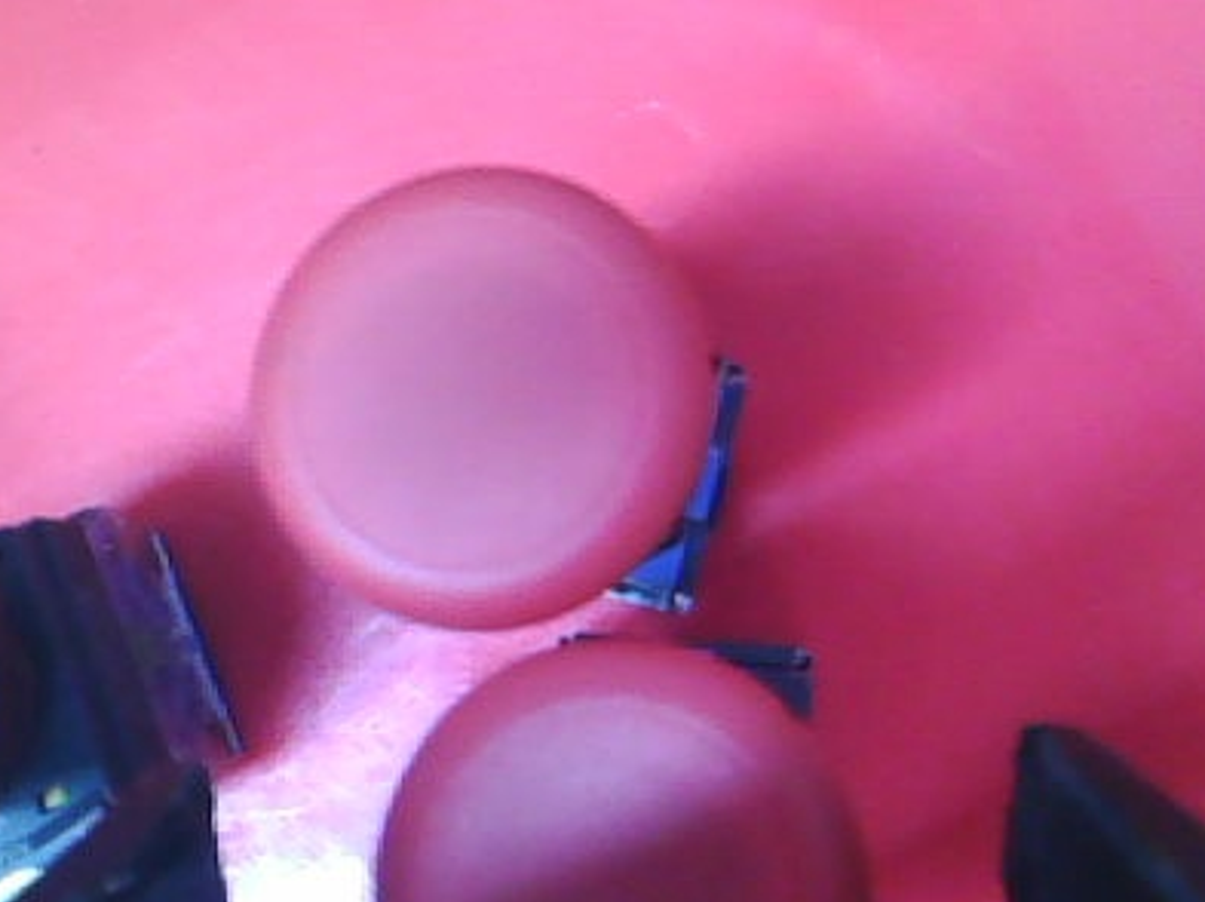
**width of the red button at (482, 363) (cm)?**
3.7 centimetres

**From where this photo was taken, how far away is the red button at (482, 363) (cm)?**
12.1 centimetres

